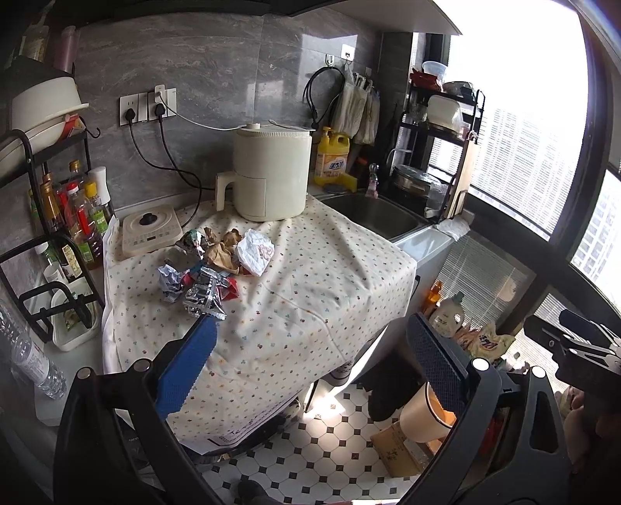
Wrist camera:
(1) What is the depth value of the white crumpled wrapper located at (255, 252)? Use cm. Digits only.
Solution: 48.4
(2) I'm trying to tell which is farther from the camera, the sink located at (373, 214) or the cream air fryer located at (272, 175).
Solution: sink
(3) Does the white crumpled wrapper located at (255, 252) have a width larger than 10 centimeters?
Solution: No
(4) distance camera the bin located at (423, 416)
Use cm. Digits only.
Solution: 49.5
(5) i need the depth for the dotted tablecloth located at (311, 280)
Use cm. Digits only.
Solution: 49.2
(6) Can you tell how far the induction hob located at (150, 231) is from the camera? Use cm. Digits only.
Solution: 52.3
